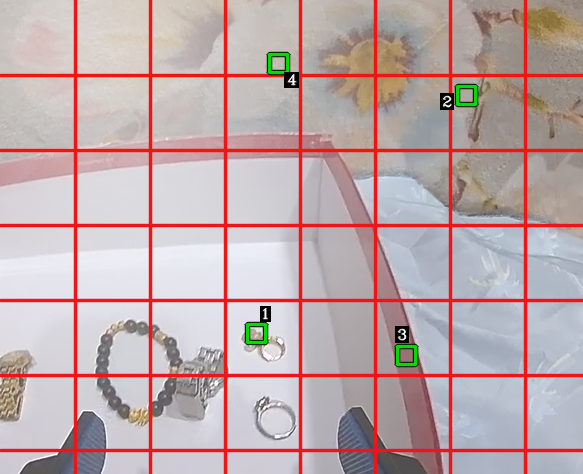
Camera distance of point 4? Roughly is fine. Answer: Around 29 cm
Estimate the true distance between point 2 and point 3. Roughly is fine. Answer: Around 25 cm
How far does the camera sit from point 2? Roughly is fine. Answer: Around 31 cm
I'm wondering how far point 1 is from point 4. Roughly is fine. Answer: Around 19 cm
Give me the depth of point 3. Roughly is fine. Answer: Around 14 cm
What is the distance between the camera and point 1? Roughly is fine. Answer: Around 25 cm
